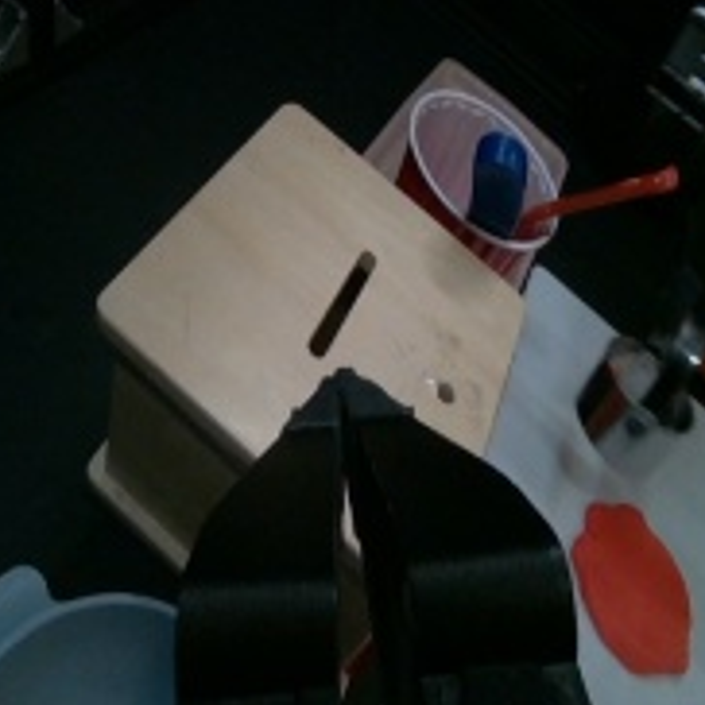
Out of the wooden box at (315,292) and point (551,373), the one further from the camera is point (551,373).
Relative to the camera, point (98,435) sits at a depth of 30cm.
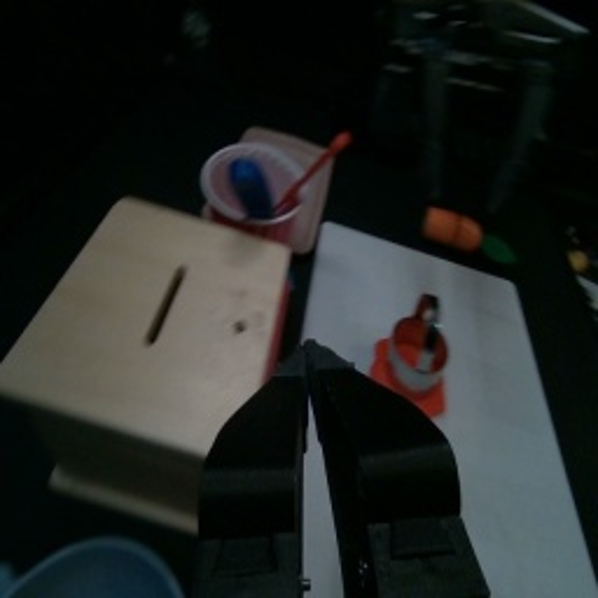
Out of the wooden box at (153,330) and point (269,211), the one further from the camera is point (269,211).
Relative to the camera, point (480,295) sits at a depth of 47cm.
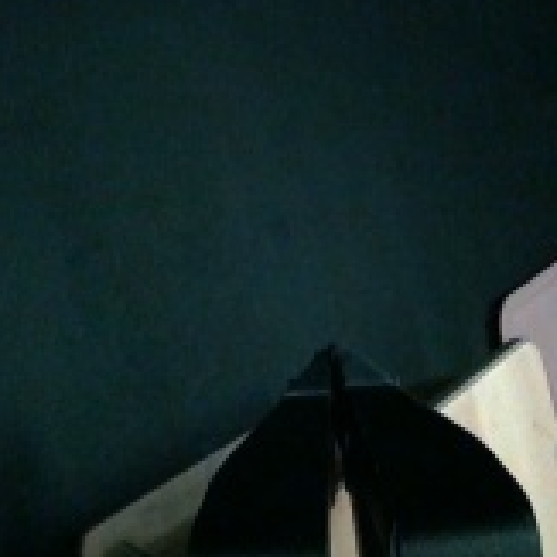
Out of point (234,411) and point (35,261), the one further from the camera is point (234,411).
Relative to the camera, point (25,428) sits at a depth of 19cm.
